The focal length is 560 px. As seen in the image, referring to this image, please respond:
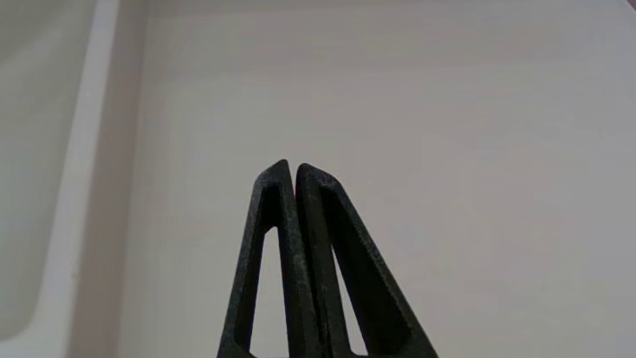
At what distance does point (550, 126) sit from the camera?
36.8 centimetres

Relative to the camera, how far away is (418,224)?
31.2 centimetres

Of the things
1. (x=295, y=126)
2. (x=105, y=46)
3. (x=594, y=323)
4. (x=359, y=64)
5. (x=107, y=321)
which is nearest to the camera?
(x=107, y=321)

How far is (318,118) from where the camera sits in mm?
362

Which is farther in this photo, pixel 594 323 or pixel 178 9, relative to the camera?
pixel 178 9

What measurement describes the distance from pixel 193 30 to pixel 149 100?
0.078 meters

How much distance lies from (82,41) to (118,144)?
0.083m

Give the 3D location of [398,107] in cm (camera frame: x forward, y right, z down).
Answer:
(37.2, 5.1, -4.6)

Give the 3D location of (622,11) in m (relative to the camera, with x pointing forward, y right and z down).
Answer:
(0.453, 0.230, -0.126)

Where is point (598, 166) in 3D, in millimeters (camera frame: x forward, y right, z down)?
(348, 165, -7)

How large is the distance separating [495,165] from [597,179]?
0.058 metres

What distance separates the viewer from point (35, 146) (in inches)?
14.30

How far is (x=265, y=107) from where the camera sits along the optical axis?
0.366 metres

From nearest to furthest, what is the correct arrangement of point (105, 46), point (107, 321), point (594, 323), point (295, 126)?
point (107, 321), point (594, 323), point (105, 46), point (295, 126)

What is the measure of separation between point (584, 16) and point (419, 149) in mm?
198

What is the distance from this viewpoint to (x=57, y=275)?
222 mm

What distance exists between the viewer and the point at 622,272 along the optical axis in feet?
0.987

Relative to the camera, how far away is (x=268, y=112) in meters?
0.363

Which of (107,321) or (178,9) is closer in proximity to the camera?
(107,321)

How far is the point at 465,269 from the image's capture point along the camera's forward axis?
296 mm

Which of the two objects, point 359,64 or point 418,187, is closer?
point 418,187

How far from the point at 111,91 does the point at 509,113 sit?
0.815ft

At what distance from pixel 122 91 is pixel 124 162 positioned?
48 millimetres
